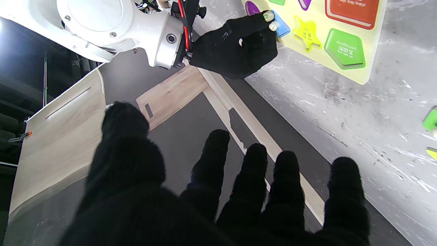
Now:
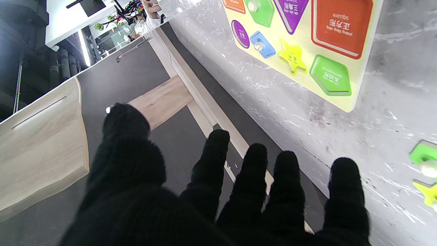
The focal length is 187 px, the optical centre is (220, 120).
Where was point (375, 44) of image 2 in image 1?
[387, 13]
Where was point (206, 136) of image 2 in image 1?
[222, 121]
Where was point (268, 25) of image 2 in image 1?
[282, 2]
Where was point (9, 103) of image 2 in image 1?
[39, 97]
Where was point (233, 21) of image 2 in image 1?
[246, 2]
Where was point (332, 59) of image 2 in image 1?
[346, 32]
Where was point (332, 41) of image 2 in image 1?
[346, 13]
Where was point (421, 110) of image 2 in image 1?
[433, 76]
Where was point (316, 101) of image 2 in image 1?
[331, 77]
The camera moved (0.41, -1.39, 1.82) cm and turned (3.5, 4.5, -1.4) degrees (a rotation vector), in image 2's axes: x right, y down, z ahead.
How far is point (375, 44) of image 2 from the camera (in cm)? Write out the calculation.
Same point in image 1: (387, 13)
Lens distortion: too large to triangulate
Estimated depth: about 13.4 cm
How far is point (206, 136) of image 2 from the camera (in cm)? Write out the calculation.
Same point in image 1: (222, 121)
Lens distortion: small
Corrected for the turn = (222, 121) rotated by (-3.5, -4.5, 1.4) degrees = (207, 132)
Shift in y = 132 - 136 = -4 px, too small to triangulate
Estimated depth: about 63.4 cm
